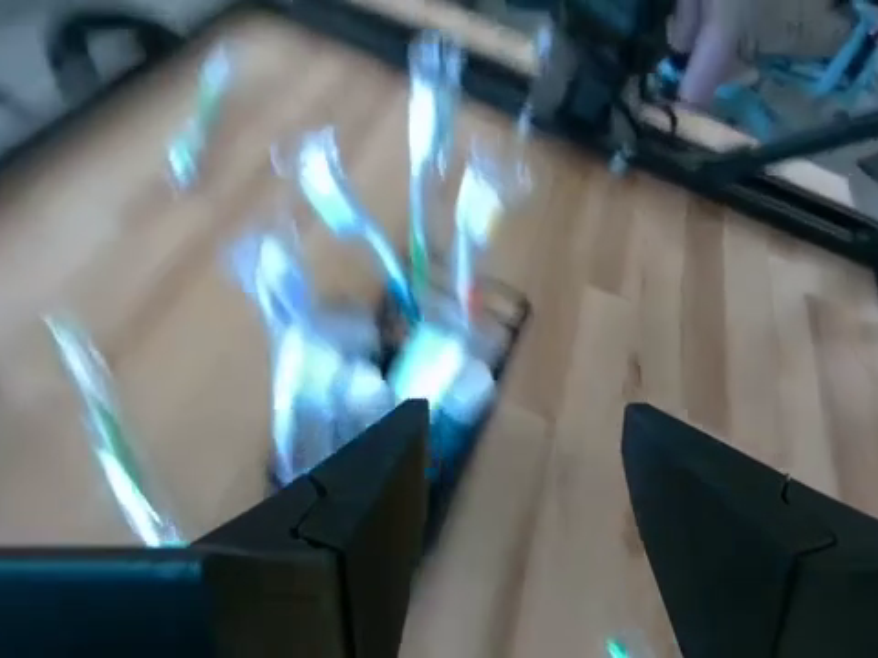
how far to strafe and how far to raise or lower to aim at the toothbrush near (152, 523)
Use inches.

6.6 left and 5.2 down

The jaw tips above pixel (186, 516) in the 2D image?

yes

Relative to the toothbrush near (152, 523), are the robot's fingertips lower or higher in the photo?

higher

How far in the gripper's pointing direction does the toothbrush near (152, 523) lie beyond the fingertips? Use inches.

5.6

